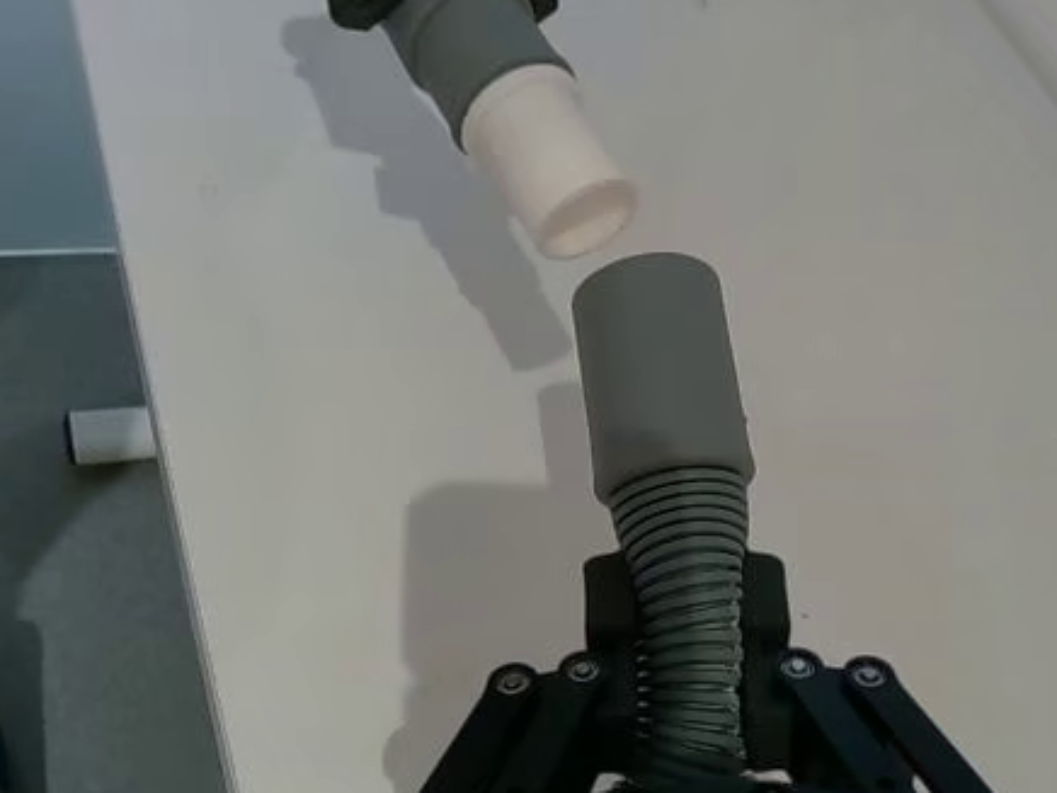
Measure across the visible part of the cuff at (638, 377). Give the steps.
Actual size ≈ 2.7 cm
Opposite edges: (583, 387), (734, 362)
Size in pixels = √((734 − 583)² + (387 − 362)²) = 153 px
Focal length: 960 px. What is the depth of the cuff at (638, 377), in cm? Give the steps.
Distance from the camera = focal length × actual size ÷ size in pixels = 960 × 2.7 ÷ 153 = 16.9 cm
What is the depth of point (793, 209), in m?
0.380
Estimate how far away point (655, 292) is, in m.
0.168
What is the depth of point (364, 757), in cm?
23.0
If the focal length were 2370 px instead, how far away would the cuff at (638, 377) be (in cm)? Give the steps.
Distance from the camera = focal length × actual size ÷ size in pixels = 2370 × 2.7 ÷ 153 = 41.8 cm
